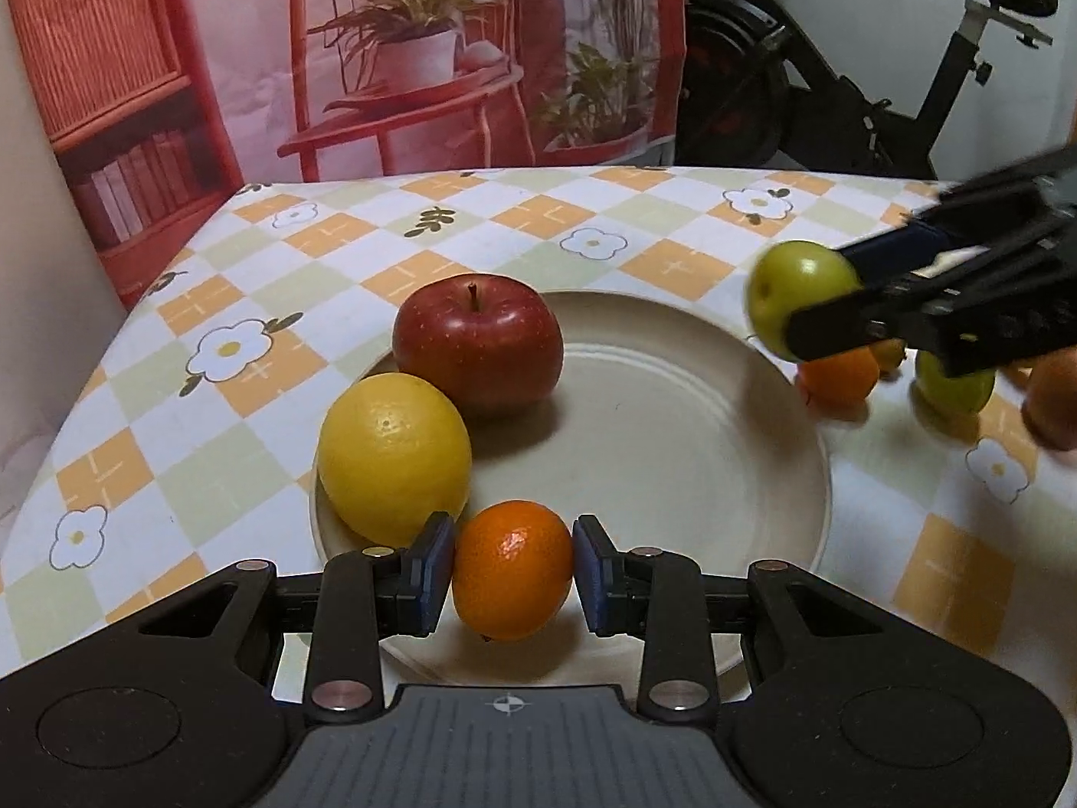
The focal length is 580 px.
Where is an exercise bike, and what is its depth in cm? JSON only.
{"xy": [741, 106], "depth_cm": 120.3}
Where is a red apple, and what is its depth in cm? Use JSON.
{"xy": [485, 338], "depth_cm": 21.5}
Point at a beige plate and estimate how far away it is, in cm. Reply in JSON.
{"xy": [668, 431], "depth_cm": 24.1}
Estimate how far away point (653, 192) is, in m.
0.425
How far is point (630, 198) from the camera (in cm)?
41.8
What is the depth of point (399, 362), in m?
0.223
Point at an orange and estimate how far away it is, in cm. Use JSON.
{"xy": [515, 549], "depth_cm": 14.3}
